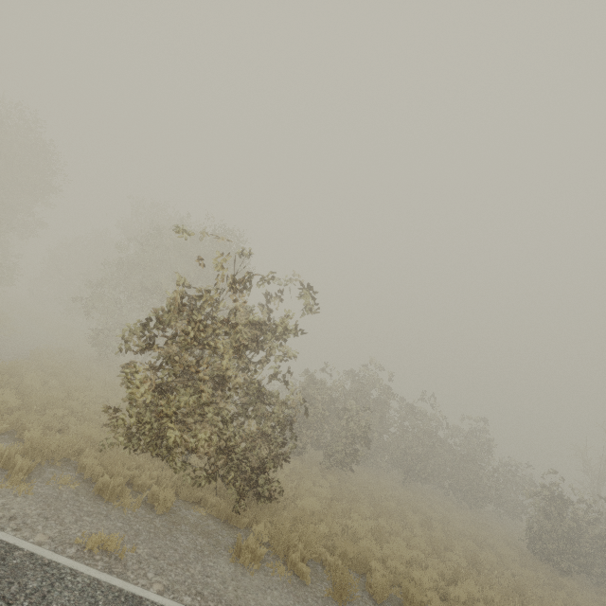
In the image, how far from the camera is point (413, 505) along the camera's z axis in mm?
16719

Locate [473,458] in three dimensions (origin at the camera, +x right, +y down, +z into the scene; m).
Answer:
(13.65, 12.44, 24.20)

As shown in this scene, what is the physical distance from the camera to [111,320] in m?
20.9

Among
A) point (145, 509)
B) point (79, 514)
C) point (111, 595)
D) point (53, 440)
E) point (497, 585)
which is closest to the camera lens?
point (111, 595)

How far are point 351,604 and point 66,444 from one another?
735 cm

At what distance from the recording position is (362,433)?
51.2 ft

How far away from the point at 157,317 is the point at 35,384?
9.07 metres

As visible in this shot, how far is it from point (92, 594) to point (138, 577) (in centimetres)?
96

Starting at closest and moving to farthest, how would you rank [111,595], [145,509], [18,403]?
[111,595], [145,509], [18,403]

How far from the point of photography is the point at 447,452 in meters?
23.8

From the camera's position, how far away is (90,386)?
41.2ft

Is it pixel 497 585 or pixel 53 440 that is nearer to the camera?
pixel 53 440

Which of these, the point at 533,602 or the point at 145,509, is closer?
the point at 145,509

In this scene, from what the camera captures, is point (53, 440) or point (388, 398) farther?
point (388, 398)

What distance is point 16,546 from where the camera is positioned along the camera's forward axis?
4262mm

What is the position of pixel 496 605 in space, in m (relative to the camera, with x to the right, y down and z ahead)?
(5.62, 8.78, 8.79)

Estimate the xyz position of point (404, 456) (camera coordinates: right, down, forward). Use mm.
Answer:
(8010, 12108, 23844)

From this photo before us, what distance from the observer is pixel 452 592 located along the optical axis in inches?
328

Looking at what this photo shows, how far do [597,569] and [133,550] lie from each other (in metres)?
23.9

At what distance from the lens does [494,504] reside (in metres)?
25.1

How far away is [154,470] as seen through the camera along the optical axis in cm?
843

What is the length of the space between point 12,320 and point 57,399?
63.1ft
